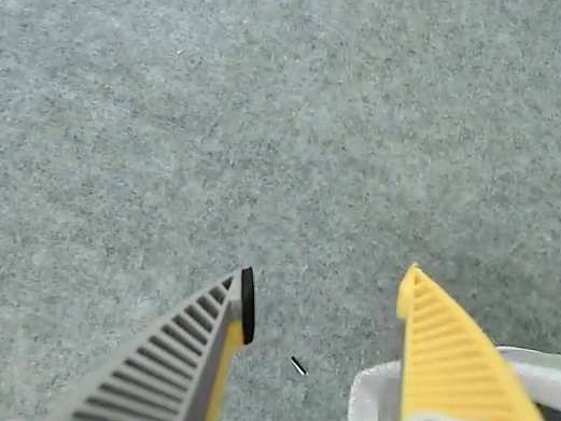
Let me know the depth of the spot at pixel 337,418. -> 301 millimetres
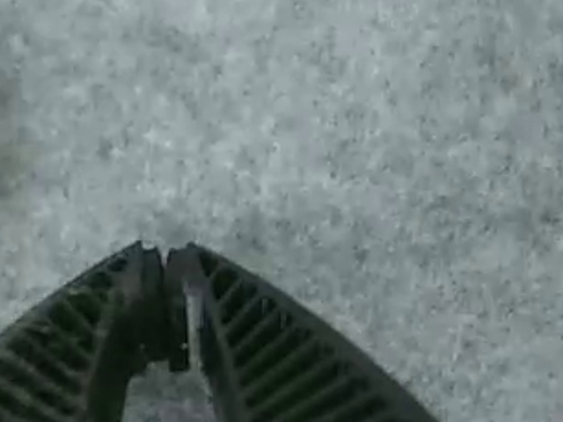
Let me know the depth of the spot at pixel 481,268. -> 151 millimetres
